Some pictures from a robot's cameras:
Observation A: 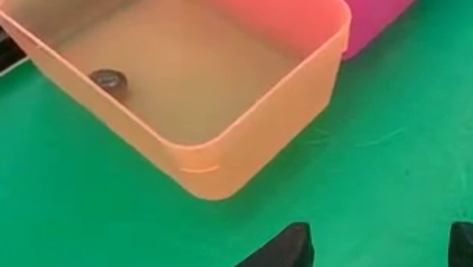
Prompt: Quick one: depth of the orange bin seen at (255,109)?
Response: Approximately 25 centimeters.

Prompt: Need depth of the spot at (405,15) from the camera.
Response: Approximately 37 centimeters.

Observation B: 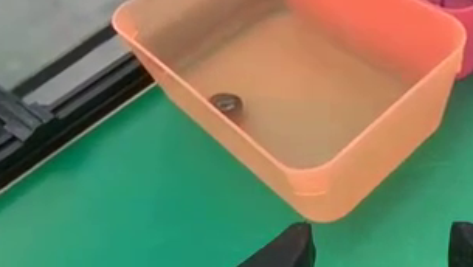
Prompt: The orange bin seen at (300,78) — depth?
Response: Approximately 37 centimeters.

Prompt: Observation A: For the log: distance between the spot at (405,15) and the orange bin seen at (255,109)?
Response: Approximately 19 centimeters.

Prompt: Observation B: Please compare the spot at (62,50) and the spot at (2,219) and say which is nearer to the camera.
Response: The spot at (2,219).

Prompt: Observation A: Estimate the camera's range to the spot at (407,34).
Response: Approximately 36 centimeters.

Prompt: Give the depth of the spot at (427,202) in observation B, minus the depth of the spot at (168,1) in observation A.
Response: -13 centimeters.

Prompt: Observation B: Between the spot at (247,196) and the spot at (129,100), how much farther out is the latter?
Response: Approximately 9 centimeters.

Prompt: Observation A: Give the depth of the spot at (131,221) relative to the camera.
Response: Approximately 30 centimeters.

